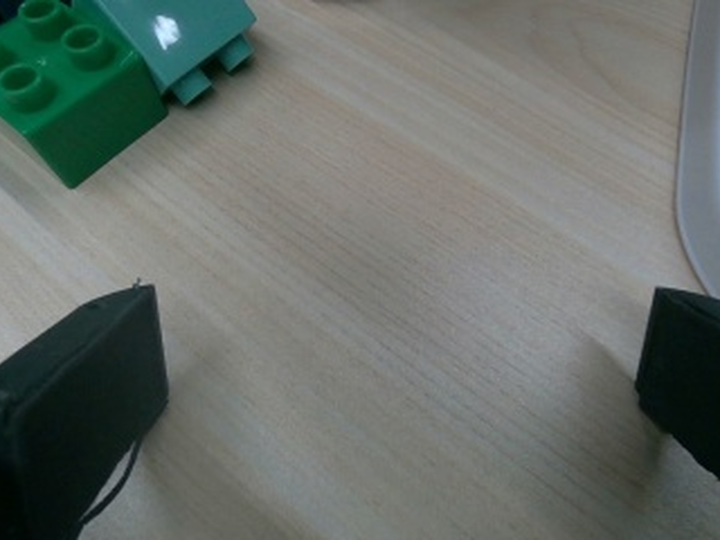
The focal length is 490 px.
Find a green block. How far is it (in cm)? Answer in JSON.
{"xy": [50, 70], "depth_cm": 11.0}
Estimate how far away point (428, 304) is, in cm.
10.5
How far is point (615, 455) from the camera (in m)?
0.091
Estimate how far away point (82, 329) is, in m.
0.065
